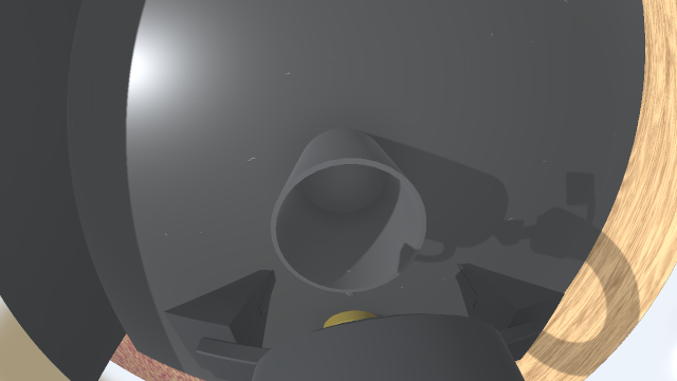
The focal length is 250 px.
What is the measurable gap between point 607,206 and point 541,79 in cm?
33.5

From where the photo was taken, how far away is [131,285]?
0.310 m

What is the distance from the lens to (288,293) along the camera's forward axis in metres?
0.301

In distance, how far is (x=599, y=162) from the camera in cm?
23.7

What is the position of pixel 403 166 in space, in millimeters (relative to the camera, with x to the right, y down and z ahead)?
(65, -24, 240)

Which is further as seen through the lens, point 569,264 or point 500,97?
point 569,264

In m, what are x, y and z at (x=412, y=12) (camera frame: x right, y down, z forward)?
(0.069, -0.168, 0.182)

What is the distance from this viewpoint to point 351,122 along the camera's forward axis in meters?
0.223

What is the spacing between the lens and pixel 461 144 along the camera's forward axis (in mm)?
231

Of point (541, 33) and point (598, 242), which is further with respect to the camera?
point (598, 242)

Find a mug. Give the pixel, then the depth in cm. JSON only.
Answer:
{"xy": [347, 215], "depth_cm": 24.7}

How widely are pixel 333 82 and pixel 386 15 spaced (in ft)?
0.273

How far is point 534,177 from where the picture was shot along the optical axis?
0.805 ft

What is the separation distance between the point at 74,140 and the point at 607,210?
0.937 meters

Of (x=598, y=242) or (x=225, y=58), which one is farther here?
(x=598, y=242)

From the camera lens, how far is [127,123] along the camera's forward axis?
21.1cm

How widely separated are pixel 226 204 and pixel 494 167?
0.304 m

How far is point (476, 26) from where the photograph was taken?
184 mm
